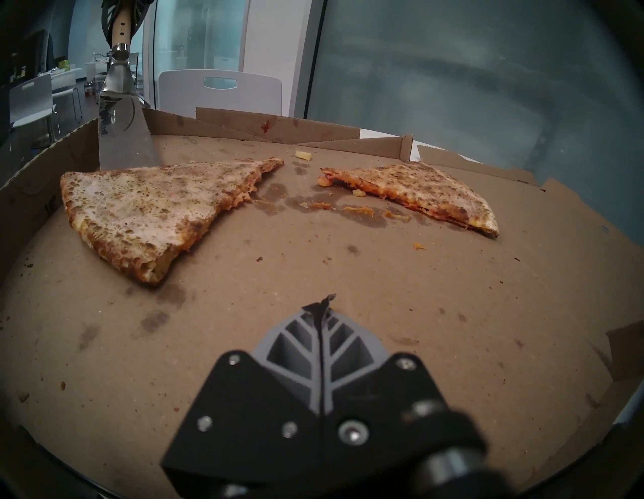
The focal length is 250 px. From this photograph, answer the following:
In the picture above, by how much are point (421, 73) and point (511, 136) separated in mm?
338

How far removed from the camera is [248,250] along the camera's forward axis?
159 millimetres

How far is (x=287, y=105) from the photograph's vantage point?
1.064 metres

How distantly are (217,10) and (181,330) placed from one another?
2263mm

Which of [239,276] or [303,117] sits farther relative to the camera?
[303,117]

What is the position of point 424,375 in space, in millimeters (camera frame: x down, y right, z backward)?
(38, 31, -66)

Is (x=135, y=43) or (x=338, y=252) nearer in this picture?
(x=338, y=252)

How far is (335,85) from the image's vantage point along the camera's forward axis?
37.12 inches

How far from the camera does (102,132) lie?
19.8 centimetres

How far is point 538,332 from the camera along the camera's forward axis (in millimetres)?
144

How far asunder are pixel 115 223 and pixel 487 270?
0.273 m

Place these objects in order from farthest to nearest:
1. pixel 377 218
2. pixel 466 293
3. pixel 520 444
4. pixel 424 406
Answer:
pixel 377 218 → pixel 466 293 → pixel 520 444 → pixel 424 406

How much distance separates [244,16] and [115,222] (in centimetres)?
152.1

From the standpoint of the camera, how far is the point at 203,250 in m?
0.152

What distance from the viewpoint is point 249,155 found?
11.74 inches

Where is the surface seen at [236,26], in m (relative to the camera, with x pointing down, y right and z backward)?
(-1.404, -0.525, -1.344)

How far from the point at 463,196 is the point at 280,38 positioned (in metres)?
1.139

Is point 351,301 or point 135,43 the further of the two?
point 135,43

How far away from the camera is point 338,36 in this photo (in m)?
0.846

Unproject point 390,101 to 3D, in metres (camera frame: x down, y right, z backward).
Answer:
(-0.501, 0.252, -0.815)

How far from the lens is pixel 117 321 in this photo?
0.334 feet

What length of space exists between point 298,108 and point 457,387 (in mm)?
1172

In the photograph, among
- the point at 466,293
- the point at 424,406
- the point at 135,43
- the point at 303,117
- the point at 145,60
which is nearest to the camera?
the point at 424,406
